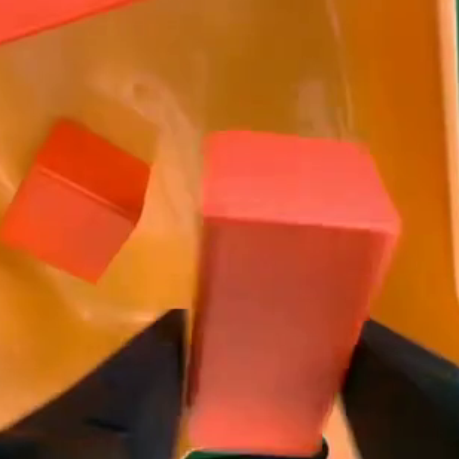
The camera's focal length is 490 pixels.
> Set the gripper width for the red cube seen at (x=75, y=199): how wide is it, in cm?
3.2cm
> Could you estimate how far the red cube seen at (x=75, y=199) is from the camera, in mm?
135mm
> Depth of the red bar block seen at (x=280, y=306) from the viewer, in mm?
80mm
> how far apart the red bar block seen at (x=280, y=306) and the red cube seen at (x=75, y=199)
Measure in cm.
7.8cm
